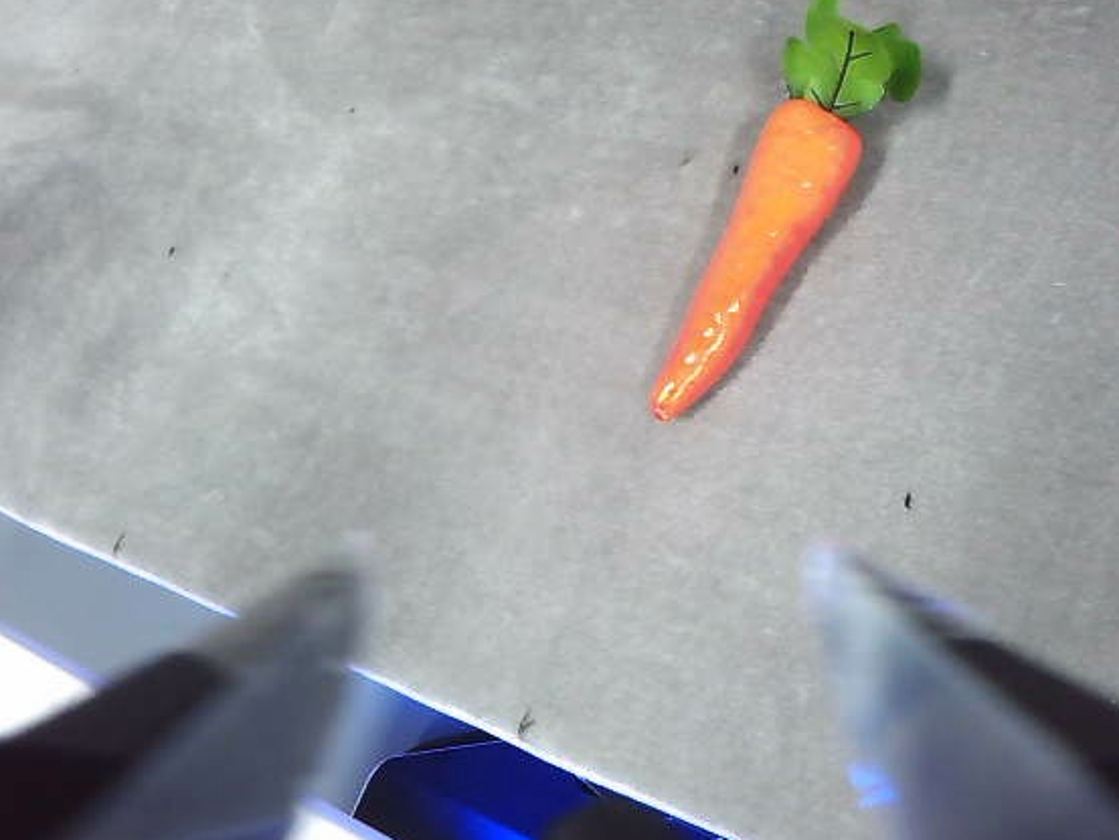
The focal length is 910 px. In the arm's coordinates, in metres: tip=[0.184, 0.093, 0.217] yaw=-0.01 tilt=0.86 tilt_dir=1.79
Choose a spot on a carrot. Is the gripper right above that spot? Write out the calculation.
Carrot: at (844, 67)
Where the gripper would land: (748, 729)
Offset right in the picture ~ 0.060 m
Offset up in the picture ~ 0.235 m
Picture right, in the arm's axes = (cos(yaw), sin(yaw)) = (cos(-0.01), sin(-0.01)) = (1.000, -0.010)
Picture up, in the arm's axes = (-sin(yaw), cos(yaw)) = (0.010, 1.000)
Move = offset right * picture right + offset up * picture up = 0.060 * (1.000, -0.010) + 0.235 * (0.010, 1.000) = (0.062, 0.234) m
Target = tip + move = (0.184, 0.093) + (0.062, 0.234) = (0.246, 0.327) m
Distance to move = sqrt(0.062**2 + 0.234**2) = 0.242 m
Lined up (within 0.02 m)? 0.242 >= 0.02, so no
